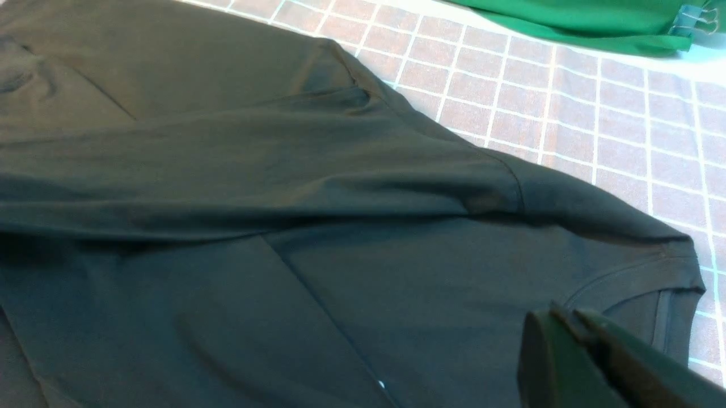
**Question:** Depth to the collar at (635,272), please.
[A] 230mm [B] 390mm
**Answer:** B

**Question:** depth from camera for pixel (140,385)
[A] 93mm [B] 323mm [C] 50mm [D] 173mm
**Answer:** B

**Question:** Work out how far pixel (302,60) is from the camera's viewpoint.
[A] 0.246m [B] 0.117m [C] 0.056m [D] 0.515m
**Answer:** D

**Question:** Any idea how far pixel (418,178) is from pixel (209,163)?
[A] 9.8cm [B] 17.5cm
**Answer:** B

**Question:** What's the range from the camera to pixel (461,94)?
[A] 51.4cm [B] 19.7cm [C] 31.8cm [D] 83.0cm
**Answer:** A

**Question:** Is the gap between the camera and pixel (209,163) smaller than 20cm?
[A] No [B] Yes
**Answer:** A

